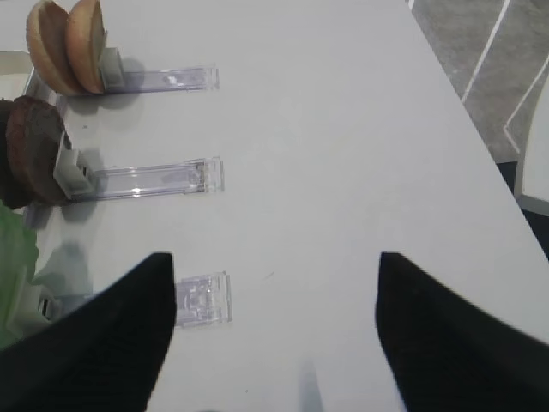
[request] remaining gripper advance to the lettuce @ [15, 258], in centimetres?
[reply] 15.4 centimetres
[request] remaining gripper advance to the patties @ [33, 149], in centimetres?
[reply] 21.5 centimetres
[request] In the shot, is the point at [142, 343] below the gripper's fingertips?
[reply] yes
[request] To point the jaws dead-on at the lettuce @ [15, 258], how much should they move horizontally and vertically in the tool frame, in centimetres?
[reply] left: 18.1 centimetres, down: 8.3 centimetres
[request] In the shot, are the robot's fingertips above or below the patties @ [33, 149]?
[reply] below
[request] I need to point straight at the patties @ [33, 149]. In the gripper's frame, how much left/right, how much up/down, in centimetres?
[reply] left: 18.8 centimetres, down: 2.2 centimetres
